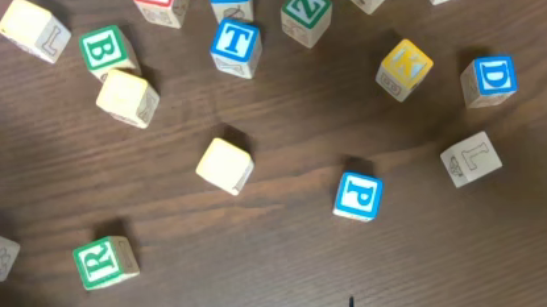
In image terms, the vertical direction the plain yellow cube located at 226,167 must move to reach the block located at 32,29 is up.
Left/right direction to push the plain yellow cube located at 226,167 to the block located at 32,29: left.
